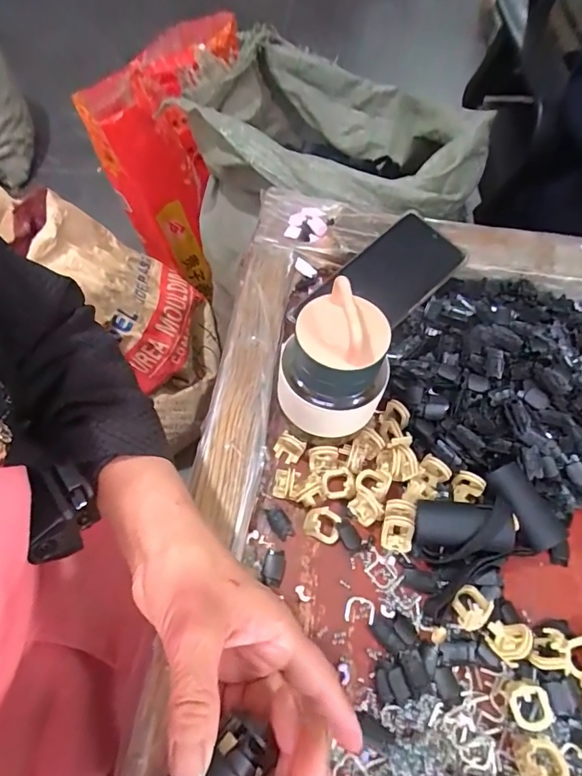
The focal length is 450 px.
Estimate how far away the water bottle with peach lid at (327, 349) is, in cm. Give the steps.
Endpoints: (339, 275), (339, 441)
True span ≈ 11.6 cm
Span in pixels = 441 - 275 = 166 px
Depth = focal length × true span / span in pixels = 450 × 11.6 / 166 = 31.4 cm
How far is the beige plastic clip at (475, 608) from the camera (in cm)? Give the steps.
Endpoints: (454, 597), (486, 623)
True span ≈ 2.7 cm
Span in pixels = √((486 - 454)² + (623 - 597)²) = 41 px
Depth = focal length × true span / span in pixels = 450 × 2.7 / 41 = 29.6 cm
